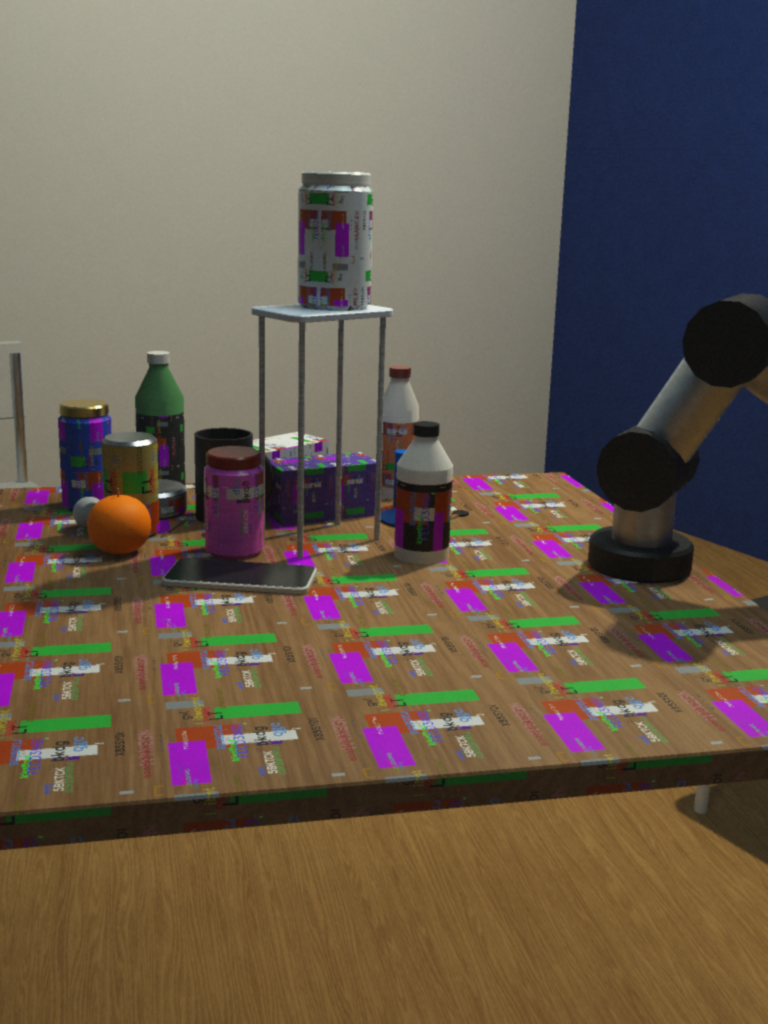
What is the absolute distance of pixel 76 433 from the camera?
4.889 ft

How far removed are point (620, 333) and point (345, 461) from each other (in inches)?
133.28

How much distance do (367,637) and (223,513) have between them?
0.29 meters

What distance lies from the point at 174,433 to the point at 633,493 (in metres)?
0.63

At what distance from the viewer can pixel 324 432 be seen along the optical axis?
451.0 cm

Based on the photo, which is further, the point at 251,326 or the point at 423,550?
the point at 251,326

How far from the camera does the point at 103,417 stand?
150.7cm

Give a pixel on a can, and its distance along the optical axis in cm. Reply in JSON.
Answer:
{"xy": [132, 470], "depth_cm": 139.5}

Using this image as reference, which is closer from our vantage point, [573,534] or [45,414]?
[573,534]

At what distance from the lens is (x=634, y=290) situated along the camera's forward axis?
460.8 cm

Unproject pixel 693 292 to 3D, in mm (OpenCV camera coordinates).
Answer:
(1154, -818, 4361)

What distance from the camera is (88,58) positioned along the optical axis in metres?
3.68

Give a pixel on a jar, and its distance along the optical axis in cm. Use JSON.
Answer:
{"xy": [82, 448], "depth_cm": 149.6}

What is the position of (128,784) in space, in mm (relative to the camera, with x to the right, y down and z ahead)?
(-188, 201, 861)

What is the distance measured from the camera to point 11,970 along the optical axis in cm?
198.0

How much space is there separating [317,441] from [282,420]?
281.8 centimetres

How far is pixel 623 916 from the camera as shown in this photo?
7.130ft

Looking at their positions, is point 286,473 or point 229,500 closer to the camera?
point 229,500

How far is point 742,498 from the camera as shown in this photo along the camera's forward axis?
4.30 metres
